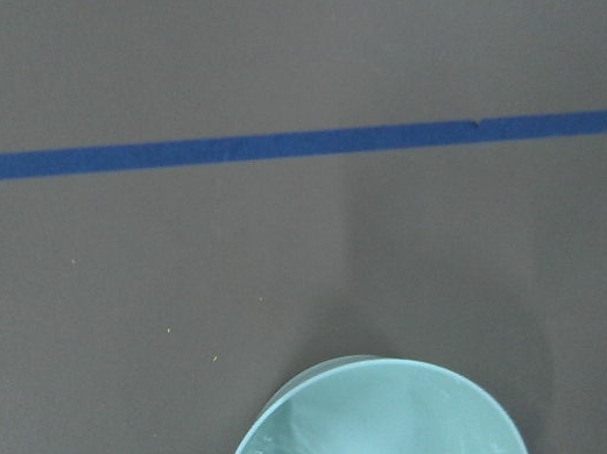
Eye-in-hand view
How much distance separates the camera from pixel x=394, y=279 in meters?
0.241 meters
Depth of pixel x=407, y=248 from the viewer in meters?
0.241 meters
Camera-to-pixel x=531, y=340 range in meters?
0.251 meters
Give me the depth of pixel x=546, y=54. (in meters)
0.244 meters
